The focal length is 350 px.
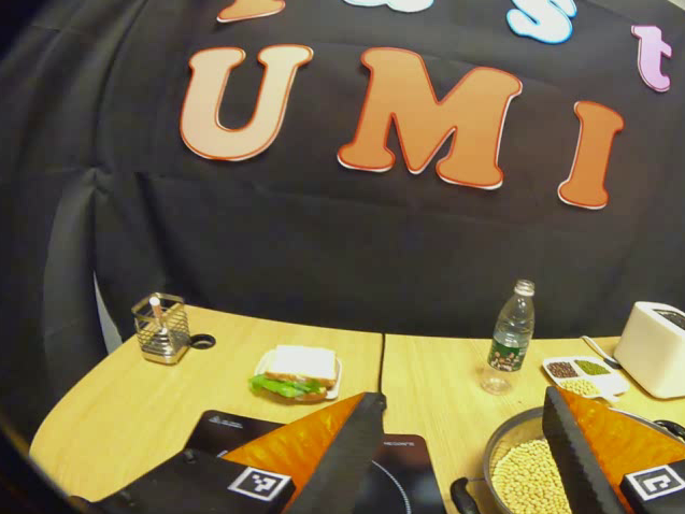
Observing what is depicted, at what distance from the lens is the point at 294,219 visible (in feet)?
2.51

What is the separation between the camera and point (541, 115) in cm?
63.7

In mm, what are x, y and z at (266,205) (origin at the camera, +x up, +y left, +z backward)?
(126, 179, -768)

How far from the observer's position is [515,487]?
26.6 cm

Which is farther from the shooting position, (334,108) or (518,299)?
(334,108)

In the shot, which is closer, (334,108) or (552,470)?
(552,470)

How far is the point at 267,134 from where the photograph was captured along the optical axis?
0.72 meters

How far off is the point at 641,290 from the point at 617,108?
0.61 meters

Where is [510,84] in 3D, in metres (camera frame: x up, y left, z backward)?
(0.454, -0.350, -0.623)

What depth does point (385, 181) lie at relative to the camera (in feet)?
2.36

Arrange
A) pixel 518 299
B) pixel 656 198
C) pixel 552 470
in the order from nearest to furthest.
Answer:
1. pixel 552 470
2. pixel 518 299
3. pixel 656 198

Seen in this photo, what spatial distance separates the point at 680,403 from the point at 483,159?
751 millimetres

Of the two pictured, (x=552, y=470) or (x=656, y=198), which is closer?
(x=552, y=470)

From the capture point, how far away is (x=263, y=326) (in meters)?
0.76

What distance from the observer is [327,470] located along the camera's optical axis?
0.09 meters

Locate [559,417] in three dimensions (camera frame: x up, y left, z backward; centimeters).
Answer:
(-7.3, -7.6, -9.8)

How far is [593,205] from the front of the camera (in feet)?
2.20

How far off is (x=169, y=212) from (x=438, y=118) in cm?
70.4

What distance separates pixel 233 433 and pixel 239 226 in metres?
0.54

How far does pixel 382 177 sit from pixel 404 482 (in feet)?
2.07

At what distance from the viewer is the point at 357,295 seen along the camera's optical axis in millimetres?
801

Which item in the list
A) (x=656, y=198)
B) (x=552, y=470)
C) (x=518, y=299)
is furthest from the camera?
(x=656, y=198)

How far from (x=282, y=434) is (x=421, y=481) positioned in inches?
11.43
